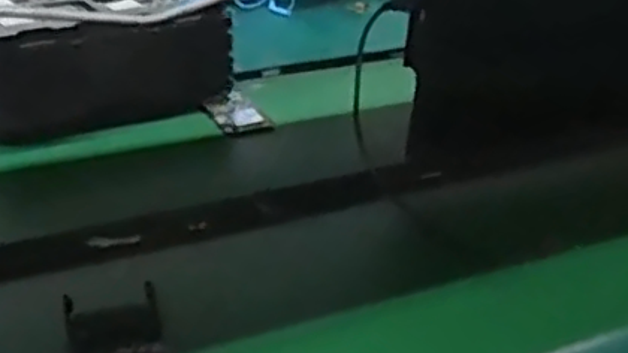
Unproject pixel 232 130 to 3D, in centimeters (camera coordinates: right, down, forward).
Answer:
(-10.3, -5.7, 106.1)

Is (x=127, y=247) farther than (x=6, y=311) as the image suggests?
Yes

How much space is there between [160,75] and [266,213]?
272 mm

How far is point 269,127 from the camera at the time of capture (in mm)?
1057

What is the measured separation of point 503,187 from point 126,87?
0.503 m

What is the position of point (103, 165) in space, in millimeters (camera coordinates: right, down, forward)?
(-262, -14, 1040)

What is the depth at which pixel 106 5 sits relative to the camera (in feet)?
3.576

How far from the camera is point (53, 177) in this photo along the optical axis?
3.362 ft

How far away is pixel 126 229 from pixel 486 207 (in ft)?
1.672

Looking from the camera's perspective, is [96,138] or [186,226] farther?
[96,138]

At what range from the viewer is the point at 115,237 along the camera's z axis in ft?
2.646

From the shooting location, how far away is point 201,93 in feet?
3.653

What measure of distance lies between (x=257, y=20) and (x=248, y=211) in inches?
24.22

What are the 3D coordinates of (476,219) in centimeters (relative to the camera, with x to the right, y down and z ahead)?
(21.4, 5.7, 112.5)

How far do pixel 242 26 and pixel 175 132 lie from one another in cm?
43.5

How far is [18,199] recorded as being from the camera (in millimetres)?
1009

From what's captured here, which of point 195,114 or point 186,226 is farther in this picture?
point 195,114

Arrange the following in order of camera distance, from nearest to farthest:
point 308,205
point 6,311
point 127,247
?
point 6,311 → point 127,247 → point 308,205

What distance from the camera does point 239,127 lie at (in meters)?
1.066

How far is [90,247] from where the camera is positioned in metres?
0.778

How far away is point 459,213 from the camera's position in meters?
1.110

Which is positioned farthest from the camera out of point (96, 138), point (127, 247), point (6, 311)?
point (96, 138)

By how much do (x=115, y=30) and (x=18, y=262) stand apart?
0.354 metres
